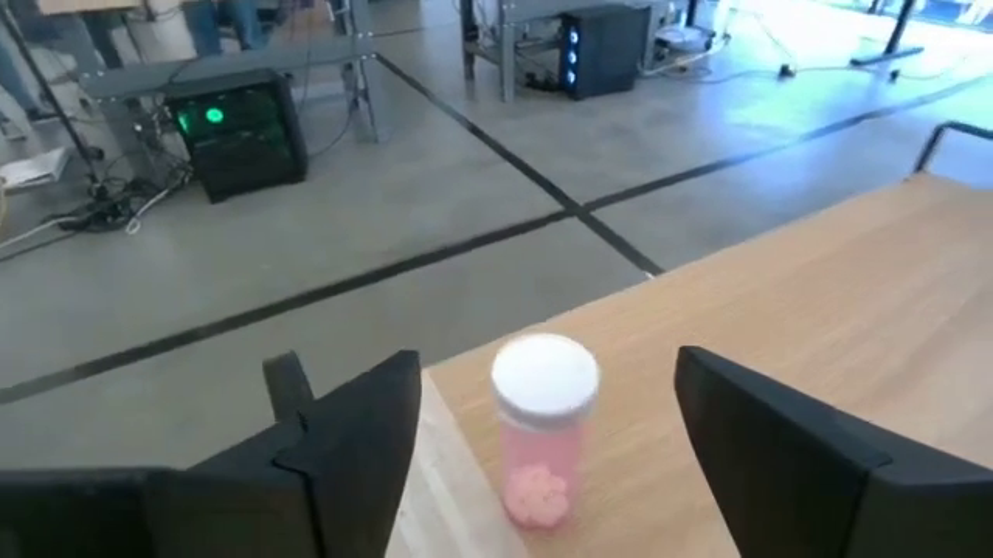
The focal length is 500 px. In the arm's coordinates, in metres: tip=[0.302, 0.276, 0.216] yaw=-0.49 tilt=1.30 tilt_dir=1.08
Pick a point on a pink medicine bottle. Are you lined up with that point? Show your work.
Pink medicine bottle: at (546, 372)
Where the gripper would land if lowered vertically: (544, 411)
Gap right in the image ≈ 0.001 m
Gap up in the image ≈ 0.009 m
Image right, in the arm's axes = (cos(yaw), sin(yaw)) = (cos(-0.49), sin(-0.49)) = (0.882, -0.471)
Image up, in the arm's axes = (-sin(yaw), cos(yaw)) = (0.471, 0.882)
Move = gap right · image right + gap up · image up = 0.001 · (0.882, -0.471) + 0.009 · (0.471, 0.882) = (0.005, 0.007) m
Goal = tip + move = (0.302, 0.276) + (0.005, 0.007) = (0.307, 0.283) m
Distance to move = √(0.005² + 0.007²) = 0.009 m
Lined up (within 0.02 m)? 0.009 < 0.02, so yes
